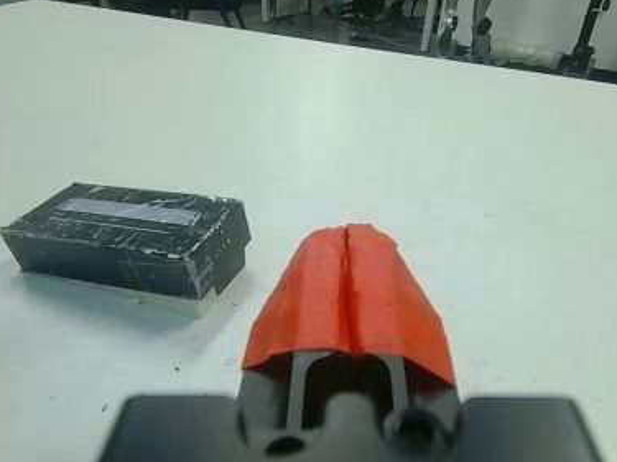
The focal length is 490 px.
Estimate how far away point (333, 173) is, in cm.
37.3
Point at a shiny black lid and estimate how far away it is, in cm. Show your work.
Location: (129, 221)
Edges: (7, 226), (244, 253)
Apparent size = sqrt((244 - 7)**2 + (253 - 226)**2) = 239 px
True size ~ 12.0 cm
Depth = focal length * true size / apparent size = 490 * 12.0 / 239 = 24.6 cm
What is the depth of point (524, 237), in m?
0.31
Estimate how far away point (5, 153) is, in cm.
36.9
